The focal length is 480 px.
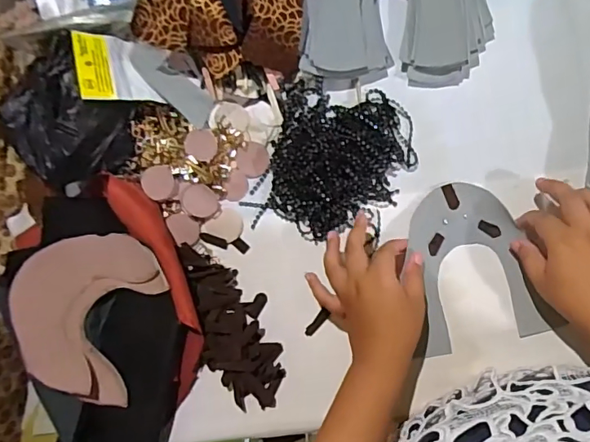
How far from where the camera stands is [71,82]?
1.795 ft

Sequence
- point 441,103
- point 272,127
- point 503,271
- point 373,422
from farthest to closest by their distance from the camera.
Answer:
1. point 272,127
2. point 441,103
3. point 503,271
4. point 373,422

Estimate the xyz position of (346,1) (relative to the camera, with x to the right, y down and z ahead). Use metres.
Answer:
(0.058, -0.218, 0.522)

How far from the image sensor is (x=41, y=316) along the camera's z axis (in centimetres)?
55.8

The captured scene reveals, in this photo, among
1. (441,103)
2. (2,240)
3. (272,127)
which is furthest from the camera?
(2,240)

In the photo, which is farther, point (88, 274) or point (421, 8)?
point (88, 274)

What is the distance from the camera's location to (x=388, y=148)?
0.492m

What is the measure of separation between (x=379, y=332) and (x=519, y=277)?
15.1cm

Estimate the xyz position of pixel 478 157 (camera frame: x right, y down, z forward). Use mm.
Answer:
(187, -64, 472)

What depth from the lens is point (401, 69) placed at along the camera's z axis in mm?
518

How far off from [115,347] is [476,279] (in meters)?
0.374

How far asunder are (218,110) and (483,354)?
1.217ft

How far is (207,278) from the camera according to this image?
535 mm

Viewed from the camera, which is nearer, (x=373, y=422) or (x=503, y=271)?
(x=373, y=422)

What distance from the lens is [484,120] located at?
0.478 metres

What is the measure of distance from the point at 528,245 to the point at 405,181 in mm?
139

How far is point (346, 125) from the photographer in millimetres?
494

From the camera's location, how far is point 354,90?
0.534 m

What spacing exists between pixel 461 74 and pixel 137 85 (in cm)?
32.8

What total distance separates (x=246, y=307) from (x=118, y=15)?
334 millimetres

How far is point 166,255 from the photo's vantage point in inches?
20.42

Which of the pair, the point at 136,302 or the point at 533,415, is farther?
the point at 136,302

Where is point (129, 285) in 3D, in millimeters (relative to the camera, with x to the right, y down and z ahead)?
(-165, 71, 545)
